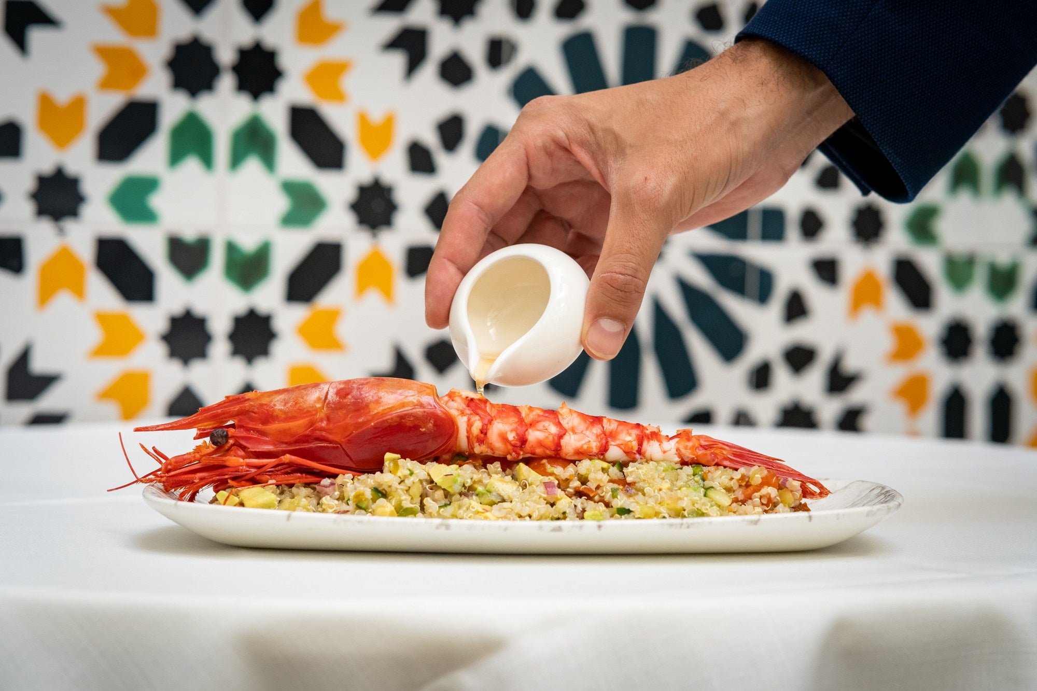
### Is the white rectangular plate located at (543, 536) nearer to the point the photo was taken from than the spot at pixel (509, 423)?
yes

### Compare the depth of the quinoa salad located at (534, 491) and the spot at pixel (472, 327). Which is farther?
spot at pixel (472, 327)

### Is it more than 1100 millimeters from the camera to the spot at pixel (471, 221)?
no

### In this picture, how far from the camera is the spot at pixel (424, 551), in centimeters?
45.4

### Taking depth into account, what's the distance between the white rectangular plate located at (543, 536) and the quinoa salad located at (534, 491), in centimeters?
5.5

